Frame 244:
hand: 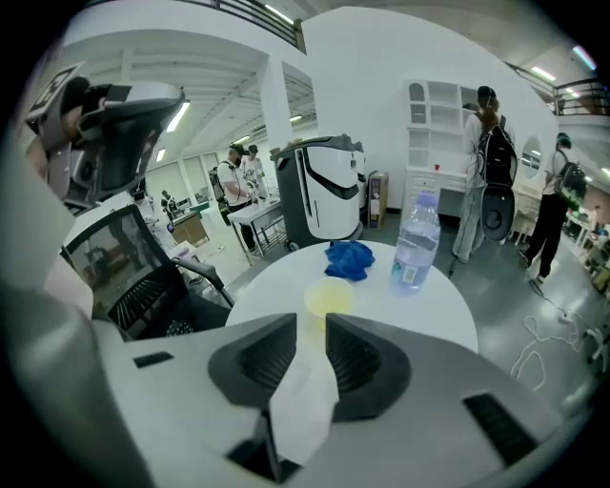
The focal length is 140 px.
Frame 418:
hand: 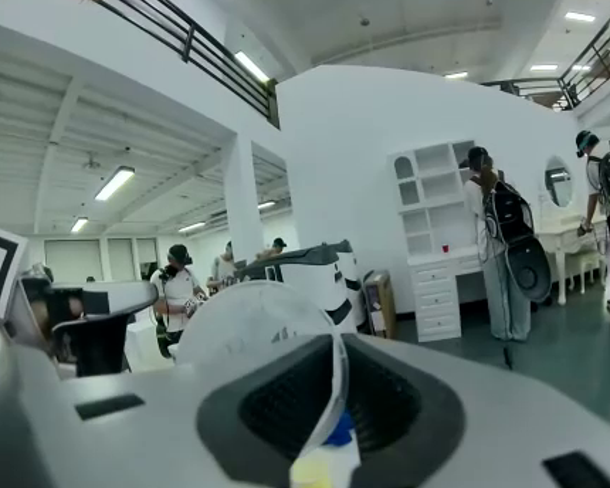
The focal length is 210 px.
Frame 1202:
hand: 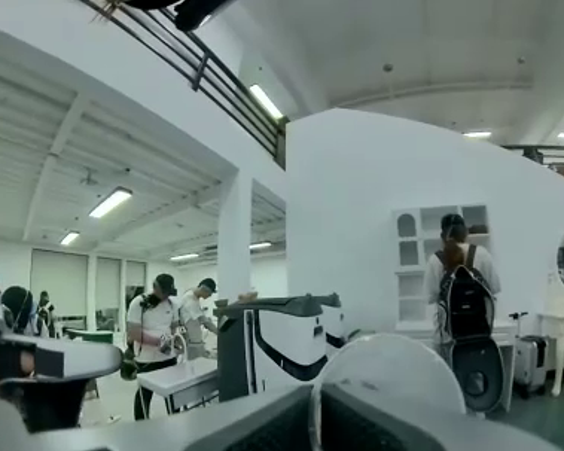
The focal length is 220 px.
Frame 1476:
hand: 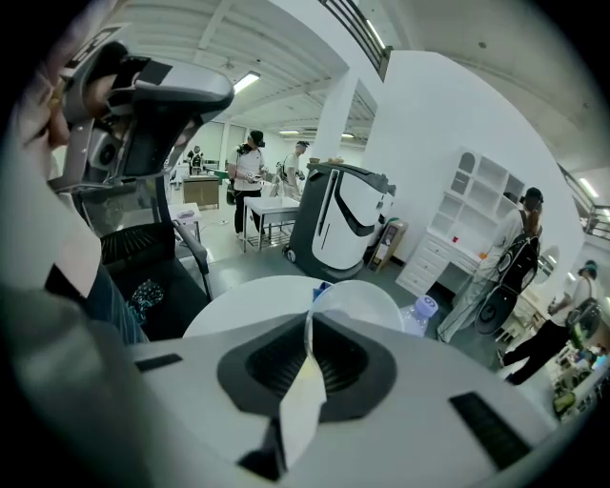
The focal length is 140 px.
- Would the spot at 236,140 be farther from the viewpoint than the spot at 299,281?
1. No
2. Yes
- 2
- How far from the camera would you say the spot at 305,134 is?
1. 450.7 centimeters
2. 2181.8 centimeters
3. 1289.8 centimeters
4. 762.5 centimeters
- 1
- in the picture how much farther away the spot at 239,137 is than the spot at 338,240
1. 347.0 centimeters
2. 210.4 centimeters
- 1
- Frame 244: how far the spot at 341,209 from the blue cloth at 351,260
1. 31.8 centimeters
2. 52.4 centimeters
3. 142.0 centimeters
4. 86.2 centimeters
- 4
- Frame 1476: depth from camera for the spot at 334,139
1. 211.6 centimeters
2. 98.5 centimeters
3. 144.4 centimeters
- 3
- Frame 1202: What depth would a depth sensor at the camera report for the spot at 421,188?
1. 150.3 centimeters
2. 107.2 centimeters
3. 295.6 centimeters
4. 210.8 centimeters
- 4
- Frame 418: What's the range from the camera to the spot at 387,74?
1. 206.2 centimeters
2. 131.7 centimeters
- 1
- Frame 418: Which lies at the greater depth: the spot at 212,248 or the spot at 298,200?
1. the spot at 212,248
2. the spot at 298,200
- 1
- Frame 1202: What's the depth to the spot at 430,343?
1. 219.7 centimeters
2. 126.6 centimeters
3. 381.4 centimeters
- 2
